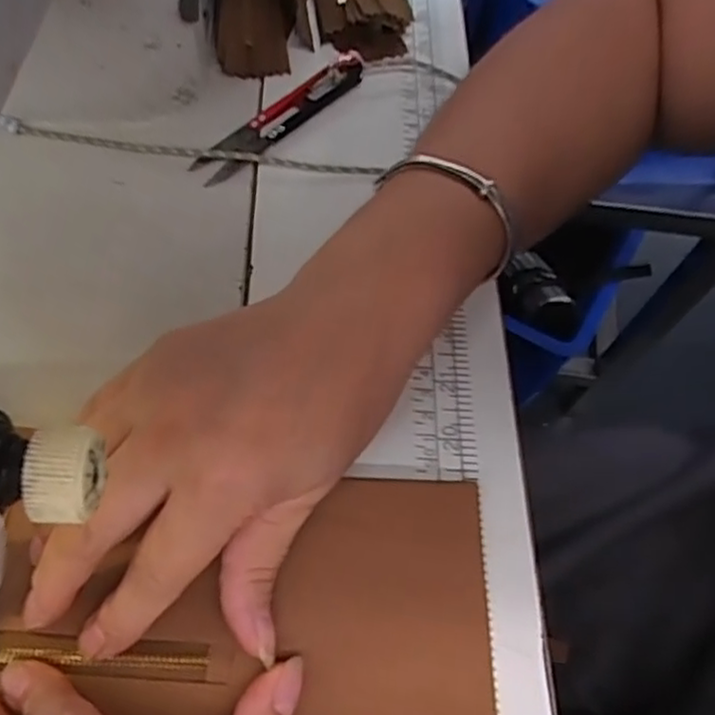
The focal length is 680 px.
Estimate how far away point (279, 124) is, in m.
0.340
